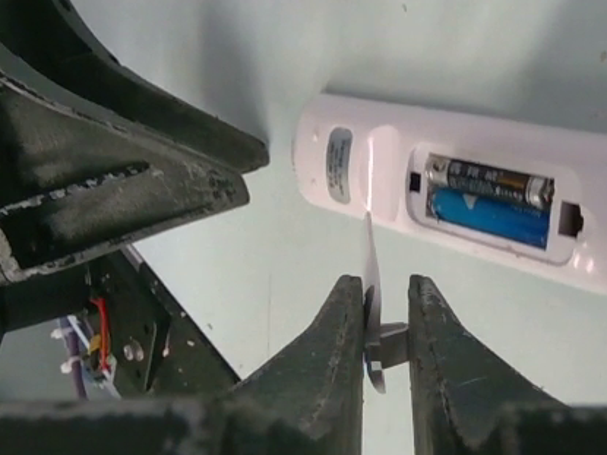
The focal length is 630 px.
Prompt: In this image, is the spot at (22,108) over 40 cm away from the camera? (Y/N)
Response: N.

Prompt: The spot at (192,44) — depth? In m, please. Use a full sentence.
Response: Measured from the camera, the spot at (192,44) is 0.328 m away.

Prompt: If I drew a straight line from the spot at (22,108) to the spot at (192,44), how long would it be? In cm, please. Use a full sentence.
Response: As the crow flies, the spot at (22,108) to the spot at (192,44) is 12.7 cm.

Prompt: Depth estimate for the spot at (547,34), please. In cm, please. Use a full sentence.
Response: The spot at (547,34) lies at roughly 18.1 cm from the camera.

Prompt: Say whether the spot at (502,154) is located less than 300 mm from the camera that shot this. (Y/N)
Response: Y.

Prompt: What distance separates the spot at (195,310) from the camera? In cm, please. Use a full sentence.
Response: The spot at (195,310) sits 37.7 cm from the camera.

